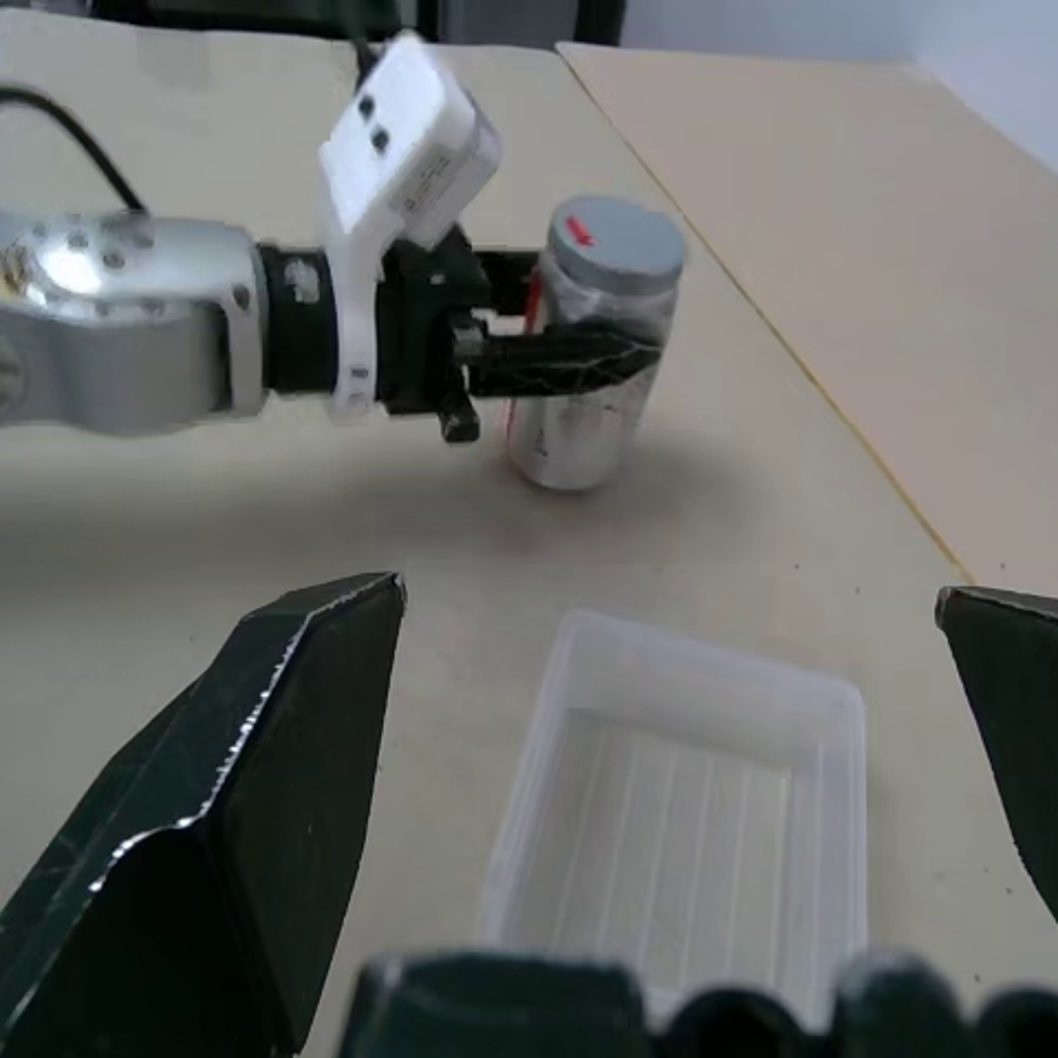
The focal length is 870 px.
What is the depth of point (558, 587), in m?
0.329
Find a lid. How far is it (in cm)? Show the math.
Pixel: (620, 247)
Opposite edges: (552, 225), (682, 268)
Size in pixels = √((682 - 552)² + (268 - 225)²) = 137 px
Real size ≈ 4.7 cm
Distance from the camera = focal length · real size / size in pixels = 870 · 4.7 / 137 = 29.8 cm
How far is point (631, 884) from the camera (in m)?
0.259
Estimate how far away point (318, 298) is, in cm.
26.3
